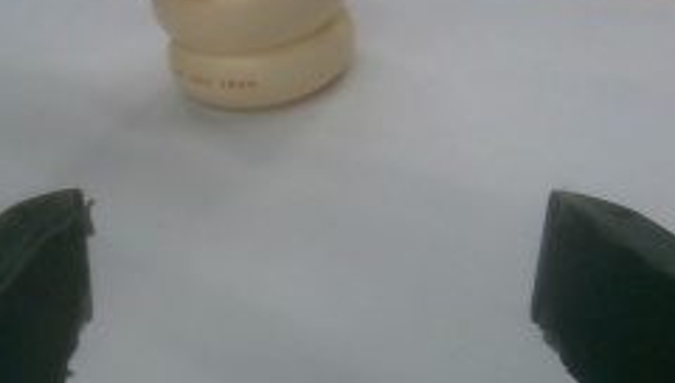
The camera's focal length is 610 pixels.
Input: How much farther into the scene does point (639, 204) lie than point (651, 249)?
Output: 16.3 centimetres.
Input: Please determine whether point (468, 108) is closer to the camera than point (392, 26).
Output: Yep.
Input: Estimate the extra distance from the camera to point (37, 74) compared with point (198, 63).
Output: 7.1 centimetres.
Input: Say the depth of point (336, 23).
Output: 31.3 centimetres.
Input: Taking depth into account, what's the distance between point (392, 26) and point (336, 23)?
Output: 7.2 centimetres.
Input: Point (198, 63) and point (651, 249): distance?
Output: 25.2 centimetres.
